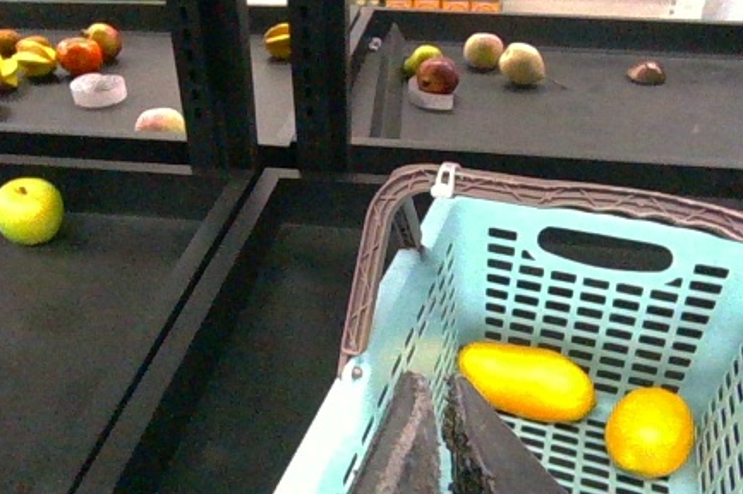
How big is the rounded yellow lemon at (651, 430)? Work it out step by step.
Actual size ≈ 7.3 cm
Endpoints: (636, 474), (665, 390)
Size in pixels = √((665 − 636)² + (474 − 390)²) = 89 px
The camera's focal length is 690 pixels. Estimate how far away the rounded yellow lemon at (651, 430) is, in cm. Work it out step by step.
Depth = focal length × actual size ÷ size in pixels = 690 × 7.3 ÷ 89 = 56.6 cm
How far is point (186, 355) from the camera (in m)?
0.615
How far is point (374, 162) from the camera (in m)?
0.968
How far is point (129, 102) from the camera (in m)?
1.278
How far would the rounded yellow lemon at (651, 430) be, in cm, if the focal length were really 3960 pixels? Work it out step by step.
Depth = focal length × actual size ÷ size in pixels = 3960 × 7.3 ÷ 89 = 324.8 cm
